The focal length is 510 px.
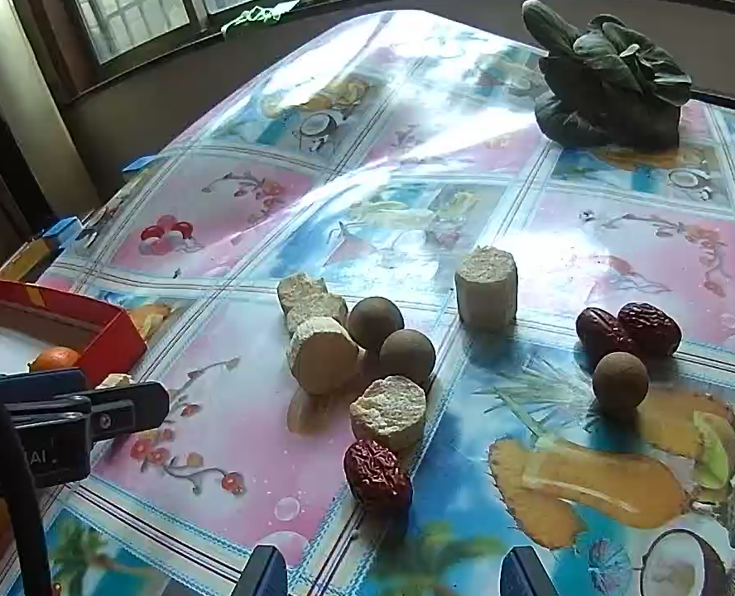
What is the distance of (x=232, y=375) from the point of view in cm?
23.7

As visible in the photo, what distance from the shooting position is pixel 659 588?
11.6 cm

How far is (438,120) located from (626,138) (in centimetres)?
16.1

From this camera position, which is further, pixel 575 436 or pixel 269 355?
pixel 269 355

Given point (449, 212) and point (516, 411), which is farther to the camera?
point (449, 212)

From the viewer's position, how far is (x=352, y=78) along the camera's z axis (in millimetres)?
468

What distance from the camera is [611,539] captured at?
133 millimetres

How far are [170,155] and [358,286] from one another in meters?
0.28

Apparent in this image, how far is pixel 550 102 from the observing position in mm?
392

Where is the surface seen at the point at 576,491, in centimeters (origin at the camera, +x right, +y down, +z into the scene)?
(7.0, 6.2, 15.0)

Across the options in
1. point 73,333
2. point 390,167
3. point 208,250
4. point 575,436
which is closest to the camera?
point 575,436

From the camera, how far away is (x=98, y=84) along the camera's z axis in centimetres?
166.9

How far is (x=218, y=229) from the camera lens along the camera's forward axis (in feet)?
1.23

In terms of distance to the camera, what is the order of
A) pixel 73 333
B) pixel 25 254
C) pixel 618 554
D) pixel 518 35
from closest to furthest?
pixel 618 554, pixel 73 333, pixel 518 35, pixel 25 254

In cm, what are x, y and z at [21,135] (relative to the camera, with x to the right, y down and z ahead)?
(-124.4, -69.4, 151.2)

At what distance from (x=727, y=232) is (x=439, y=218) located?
17.7 cm

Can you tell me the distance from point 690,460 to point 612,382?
41mm

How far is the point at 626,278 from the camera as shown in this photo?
23.0 cm

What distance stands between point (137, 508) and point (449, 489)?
12.9cm

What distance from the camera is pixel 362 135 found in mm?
423

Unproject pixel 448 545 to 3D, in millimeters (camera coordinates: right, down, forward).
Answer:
(26, 78, 146)

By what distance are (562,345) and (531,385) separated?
2.7 centimetres

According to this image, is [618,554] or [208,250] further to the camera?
[208,250]
